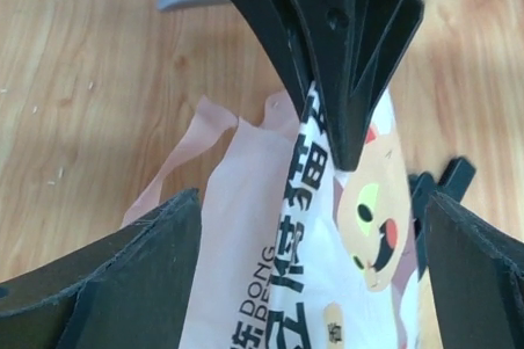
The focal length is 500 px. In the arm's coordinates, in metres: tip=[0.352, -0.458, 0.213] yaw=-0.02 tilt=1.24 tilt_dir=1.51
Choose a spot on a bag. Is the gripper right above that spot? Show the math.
Bag: pixel (301, 335)
Going straight down, the gripper lands at: (294, 228)
Offset right in the image ≈ 0.005 m
Offset up in the image ≈ -0.039 m
Image right, in the arm's axes = (cos(yaw), sin(yaw)) = (cos(-0.02), sin(-0.02)) = (1.000, -0.020)
Image up, in the arm's axes = (-sin(yaw), cos(yaw)) = (0.020, 1.000)
Move = offset right * image right + offset up * image up = 0.005 * (1.000, -0.020) + (-0.039) * (0.020, 1.000) = (0.004, -0.039) m
Goal = tip + move = (0.352, -0.458) + (0.004, -0.039) = (0.356, -0.497) m
Distance to move = sqrt(0.004^2 + (-0.039)^2) = 0.039 m
Lined up (within 0.02 m)? 0.039 >= 0.02, so no
